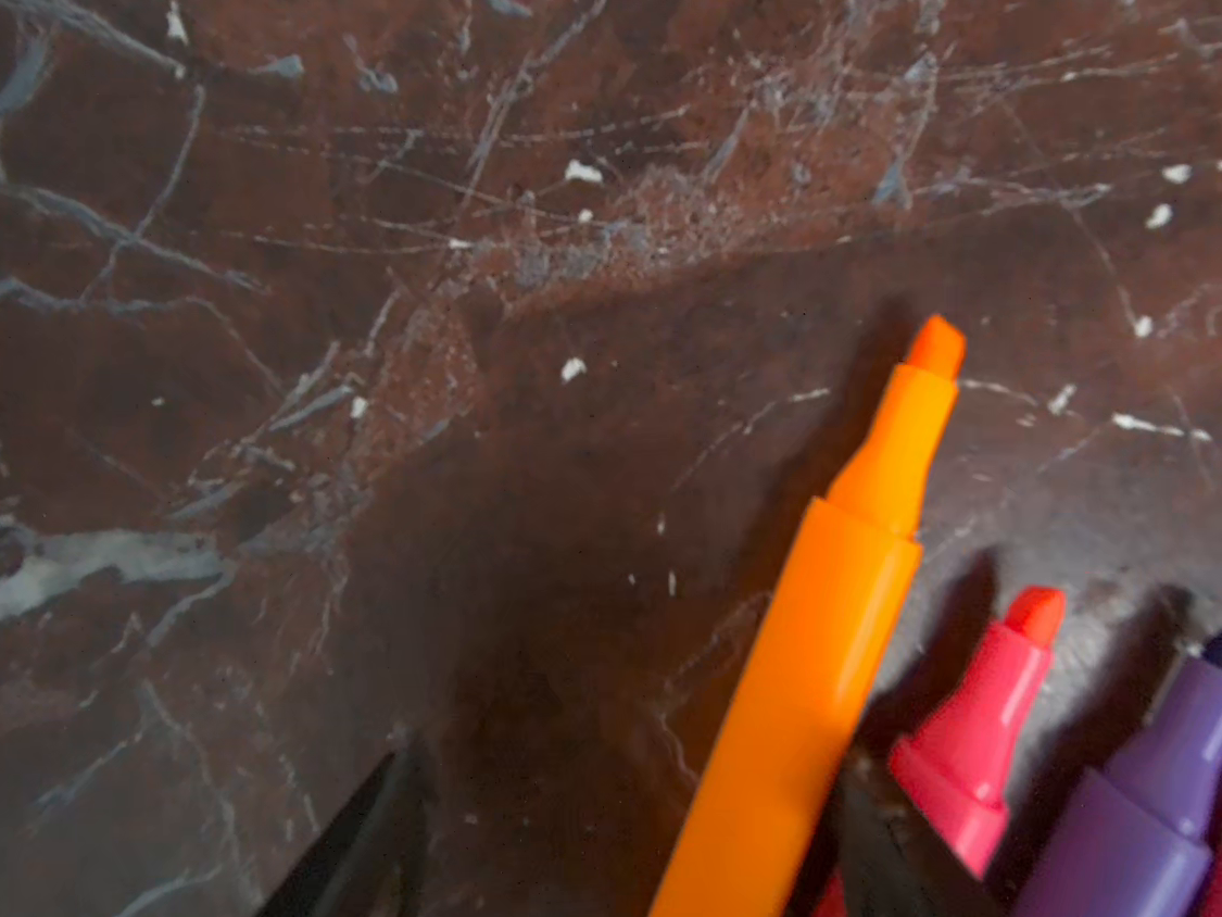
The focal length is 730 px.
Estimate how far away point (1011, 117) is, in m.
0.102
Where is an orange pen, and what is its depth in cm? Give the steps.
Position in the image: (796, 705)
Opposite edges: (747, 666), (862, 711)
Span in pixels = sqrt((862 - 747)**2 + (711 - 666)**2) = 123 px
Physical span ~ 1.5 cm
Distance = focal length * physical span / span in pixels = 730 * 1.5 / 123 = 8.9 cm
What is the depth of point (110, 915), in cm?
10.6
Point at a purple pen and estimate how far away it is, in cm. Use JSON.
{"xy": [1107, 895], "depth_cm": 9.4}
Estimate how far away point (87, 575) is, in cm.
10.4
